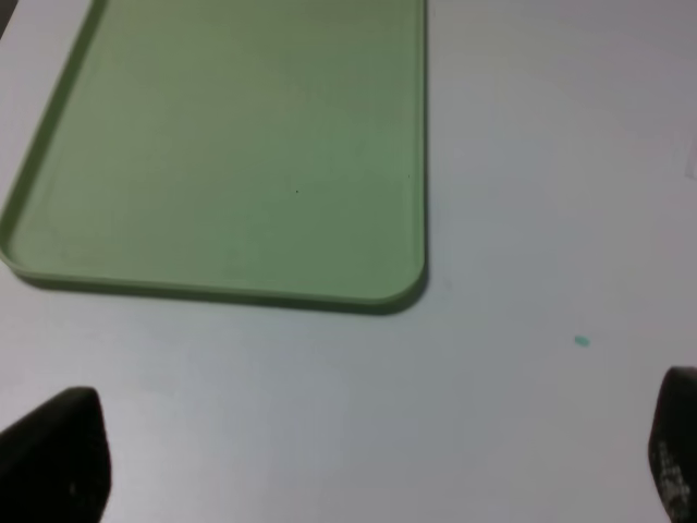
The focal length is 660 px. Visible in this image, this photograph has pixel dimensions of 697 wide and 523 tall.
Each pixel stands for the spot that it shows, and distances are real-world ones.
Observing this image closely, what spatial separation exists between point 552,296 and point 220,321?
0.667 ft

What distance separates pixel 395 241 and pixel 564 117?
17.9 centimetres

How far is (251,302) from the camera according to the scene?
39.6cm

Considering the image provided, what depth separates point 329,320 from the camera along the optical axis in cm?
39.3

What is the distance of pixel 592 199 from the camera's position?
1.501ft

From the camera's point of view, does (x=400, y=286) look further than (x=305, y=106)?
No

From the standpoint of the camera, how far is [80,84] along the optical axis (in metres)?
0.49

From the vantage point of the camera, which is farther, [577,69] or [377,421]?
[577,69]

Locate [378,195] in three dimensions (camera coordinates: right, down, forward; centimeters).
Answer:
(2.1, -4.3, 44.6)

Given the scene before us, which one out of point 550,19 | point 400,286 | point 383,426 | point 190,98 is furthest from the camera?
point 550,19

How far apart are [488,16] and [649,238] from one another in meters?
0.24

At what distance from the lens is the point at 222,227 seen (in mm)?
424

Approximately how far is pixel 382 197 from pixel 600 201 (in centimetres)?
15.0

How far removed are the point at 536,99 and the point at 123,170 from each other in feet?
1.01

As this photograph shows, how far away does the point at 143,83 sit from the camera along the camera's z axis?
491mm

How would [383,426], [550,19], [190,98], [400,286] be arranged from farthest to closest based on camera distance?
[550,19]
[190,98]
[400,286]
[383,426]

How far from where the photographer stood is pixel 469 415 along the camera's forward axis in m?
0.37

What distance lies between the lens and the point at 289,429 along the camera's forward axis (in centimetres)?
35.5

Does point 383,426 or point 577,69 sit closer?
point 383,426

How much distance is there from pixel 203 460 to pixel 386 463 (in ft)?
0.31

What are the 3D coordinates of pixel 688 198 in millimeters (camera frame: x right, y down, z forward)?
(237, -42, 463)

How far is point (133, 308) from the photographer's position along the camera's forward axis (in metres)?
0.39

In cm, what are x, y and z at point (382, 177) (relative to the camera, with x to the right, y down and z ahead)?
(2.5, -5.6, 45.6)
